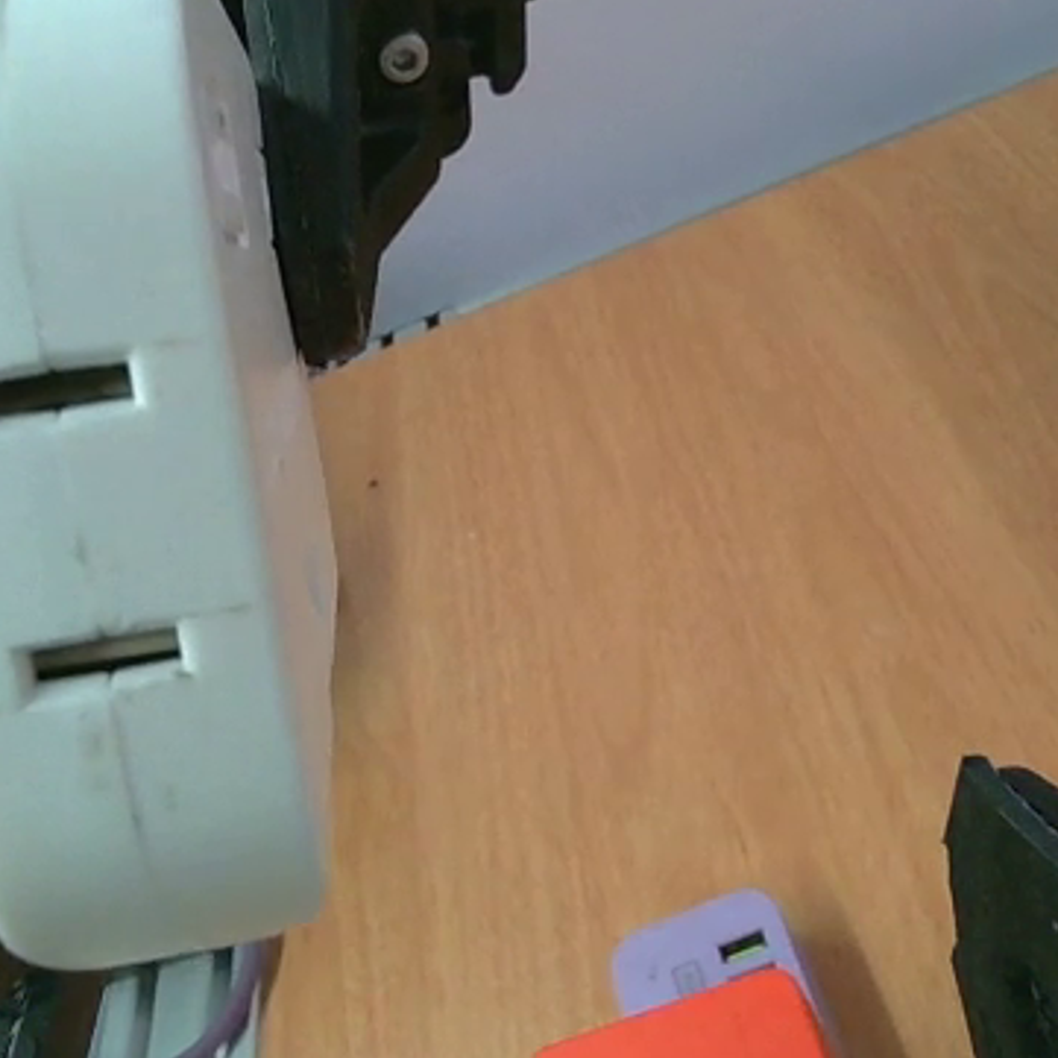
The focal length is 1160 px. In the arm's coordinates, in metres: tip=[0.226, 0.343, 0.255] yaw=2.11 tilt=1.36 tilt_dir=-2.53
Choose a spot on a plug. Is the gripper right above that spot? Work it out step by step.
Plug: pixel (77, 435)
Going straight down, the gripper lands at: (529, 830)
Offset right in the image ≈ -0.002 m
Offset up in the image ≈ -0.013 m (measured parallel to the ground, though from here the point appears above the landing spot)
Image right, in the arm's axes = (cos(yaw), sin(yaw)) = (cos(2.11), sin(2.11)) = (-0.513, 0.858)
Image up, in the arm's axes = (-sin(yaw), cos(yaw)) = (-0.858, -0.513)
Move = offset right × image right + offset up × image up = -0.002 × (-0.513, 0.858) + (-0.013) × (-0.858, -0.513) = (0.012, 0.005) m
Target = tip + move = (0.226, 0.343) + (0.012, 0.005) = (0.238, 0.348) m
Distance to move = √(0.012² + 0.005²) = 0.013 m
Lined up (within 0.02 m)? 0.013 < 0.02, so yes
